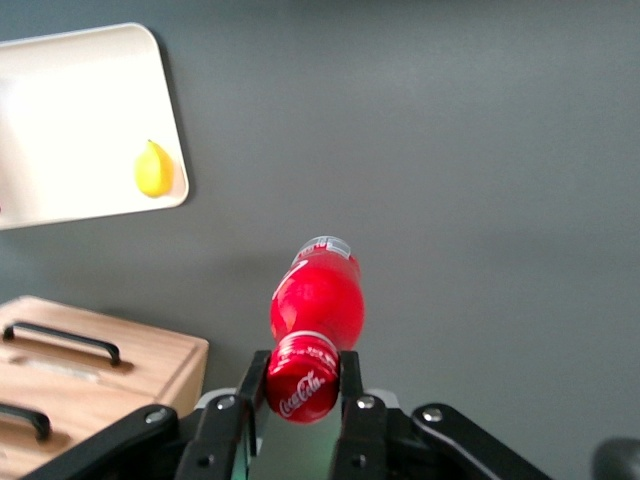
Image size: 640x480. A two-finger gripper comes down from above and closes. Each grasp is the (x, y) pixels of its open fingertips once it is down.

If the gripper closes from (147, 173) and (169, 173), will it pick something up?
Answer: No

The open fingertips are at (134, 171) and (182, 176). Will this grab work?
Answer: Yes

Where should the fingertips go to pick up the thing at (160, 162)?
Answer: [[131, 159], [185, 181]]

